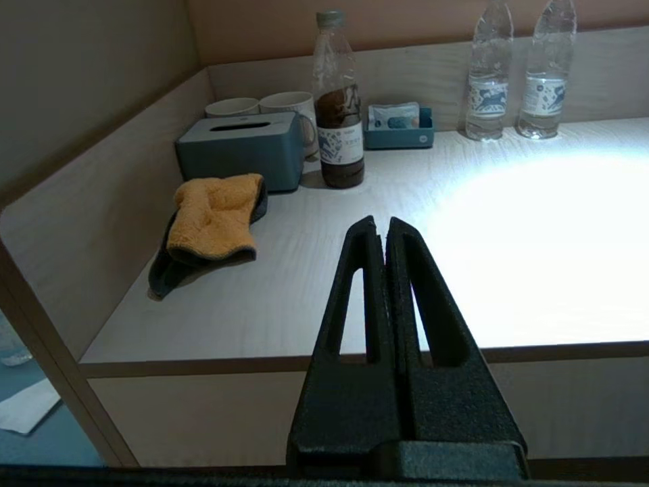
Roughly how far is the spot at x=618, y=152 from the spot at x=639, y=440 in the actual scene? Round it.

Approx. 43 cm

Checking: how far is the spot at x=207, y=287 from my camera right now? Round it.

Approx. 48 cm

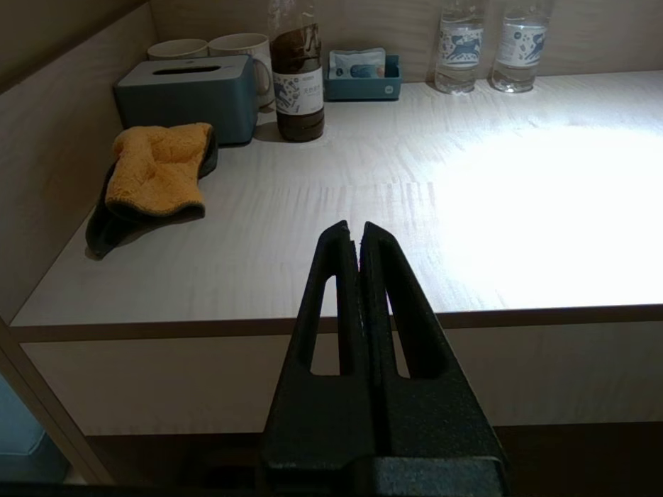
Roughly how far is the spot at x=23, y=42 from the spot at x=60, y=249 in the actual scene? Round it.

Approx. 20 cm

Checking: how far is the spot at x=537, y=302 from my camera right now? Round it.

Approx. 38 cm

